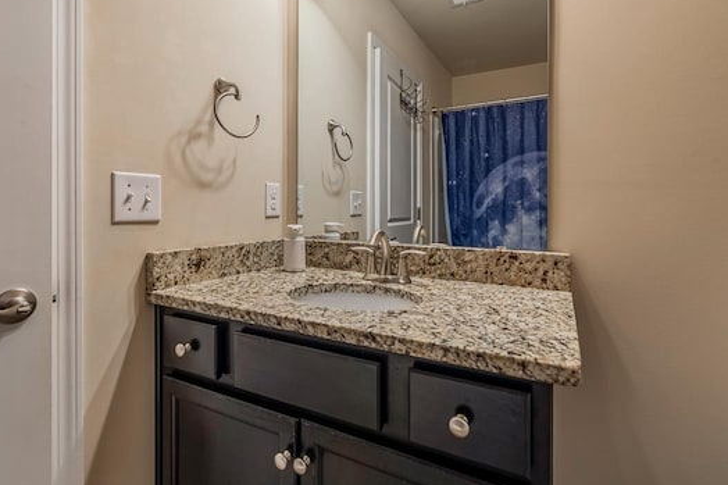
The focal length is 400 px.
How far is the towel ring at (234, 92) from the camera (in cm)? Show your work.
Edge pixels: (214, 80), (254, 135)
Real span ≈ 20.4 cm
Span in pixels = √((254 − 214)² + (135 − 80)²) = 68 px
Distance from the camera = focal length × real span ÷ span in pixels = 400 × 20.4 ÷ 68 = 120.0 cm
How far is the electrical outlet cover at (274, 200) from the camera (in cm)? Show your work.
Edge pixels: (273, 182), (273, 218)
Real span ≈ 12.9 cm
Span in pixels = 218 − 182 = 36 px
Distance from the camera = focal length × real span ÷ span in pixels = 400 × 12.9 ÷ 36 = 143.3 cm
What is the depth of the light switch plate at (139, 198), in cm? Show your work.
Edge pixels: (135, 172), (135, 224)
Real span ≈ 12.8 cm
Span in pixels = 224 − 172 = 52 px
Distance from the camera = focal length × real span ÷ span in pixels = 400 × 12.8 ÷ 52 = 98.5 cm
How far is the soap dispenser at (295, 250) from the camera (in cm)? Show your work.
Edge pixels: (294, 224), (294, 271)
Real span ≈ 16.1 cm
Span in pixels = 271 − 224 = 47 px
Distance from the camera = focal length × real span ÷ span in pixels = 400 × 16.1 ÷ 47 = 137.0 cm
